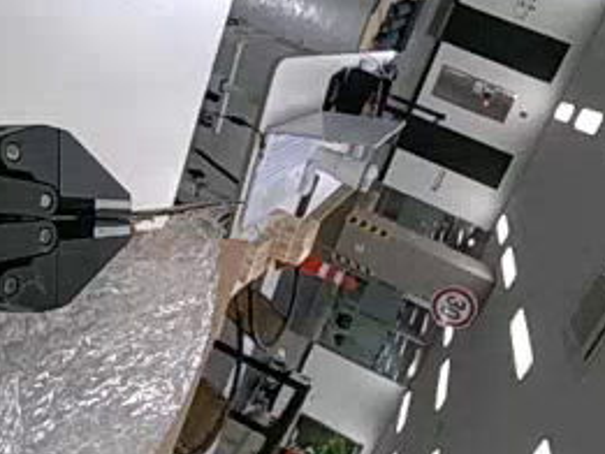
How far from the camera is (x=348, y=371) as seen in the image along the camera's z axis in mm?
11807

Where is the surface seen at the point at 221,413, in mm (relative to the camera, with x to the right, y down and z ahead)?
(-289, 672, 1832)

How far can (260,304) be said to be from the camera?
2233 millimetres

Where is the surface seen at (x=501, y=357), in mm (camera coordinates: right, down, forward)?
(2400, 1577, 5909)

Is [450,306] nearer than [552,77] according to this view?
Yes

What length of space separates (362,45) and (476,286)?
5054 mm

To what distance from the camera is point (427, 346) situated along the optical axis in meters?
11.730

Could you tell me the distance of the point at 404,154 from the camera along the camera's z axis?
1094.3 cm

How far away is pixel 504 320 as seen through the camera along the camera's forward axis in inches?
257.06

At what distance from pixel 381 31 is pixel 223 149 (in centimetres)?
274.7

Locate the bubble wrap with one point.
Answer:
(61,394)

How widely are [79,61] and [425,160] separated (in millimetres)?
10899

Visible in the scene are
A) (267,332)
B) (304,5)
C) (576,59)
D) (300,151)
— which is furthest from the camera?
(576,59)

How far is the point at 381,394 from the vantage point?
448.17 inches

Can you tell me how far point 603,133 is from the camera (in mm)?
5934

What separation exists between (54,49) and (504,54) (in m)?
10.776

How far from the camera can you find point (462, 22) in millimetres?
9842

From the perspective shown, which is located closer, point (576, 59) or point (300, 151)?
point (300, 151)
